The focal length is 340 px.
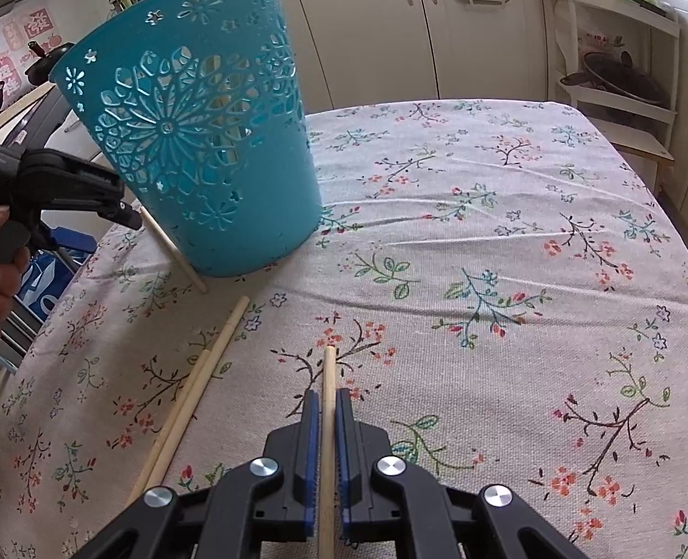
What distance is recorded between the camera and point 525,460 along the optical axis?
9.2 centimetres

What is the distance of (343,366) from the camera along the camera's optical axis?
13.8 cm

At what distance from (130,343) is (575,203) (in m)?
0.291

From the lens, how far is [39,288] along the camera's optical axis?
0.484m

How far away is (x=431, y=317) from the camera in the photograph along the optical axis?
0.146 meters

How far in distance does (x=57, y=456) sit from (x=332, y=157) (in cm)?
29.9

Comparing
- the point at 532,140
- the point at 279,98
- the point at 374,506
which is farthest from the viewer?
the point at 532,140

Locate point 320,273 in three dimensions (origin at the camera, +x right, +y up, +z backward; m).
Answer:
(-0.013, 0.003, -0.181)

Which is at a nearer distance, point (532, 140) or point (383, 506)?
point (383, 506)

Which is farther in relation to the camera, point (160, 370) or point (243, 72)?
point (160, 370)

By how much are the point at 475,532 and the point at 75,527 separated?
0.180 meters

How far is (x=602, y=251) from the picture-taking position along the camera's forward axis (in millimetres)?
145

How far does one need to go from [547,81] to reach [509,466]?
115.7 cm

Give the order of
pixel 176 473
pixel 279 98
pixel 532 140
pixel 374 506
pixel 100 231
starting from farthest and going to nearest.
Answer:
pixel 100 231, pixel 532 140, pixel 279 98, pixel 176 473, pixel 374 506

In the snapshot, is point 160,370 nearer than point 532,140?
Yes

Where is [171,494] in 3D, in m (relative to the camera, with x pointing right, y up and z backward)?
(-0.040, -0.048, -0.059)

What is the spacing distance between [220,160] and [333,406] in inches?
4.64

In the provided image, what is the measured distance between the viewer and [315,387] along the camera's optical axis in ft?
0.436

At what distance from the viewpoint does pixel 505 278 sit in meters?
0.150

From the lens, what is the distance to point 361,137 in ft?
0.964

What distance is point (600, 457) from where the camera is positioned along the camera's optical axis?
0.269 ft

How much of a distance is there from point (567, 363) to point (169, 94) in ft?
0.637

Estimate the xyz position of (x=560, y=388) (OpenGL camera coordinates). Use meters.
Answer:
(0.085, -0.039, -0.106)
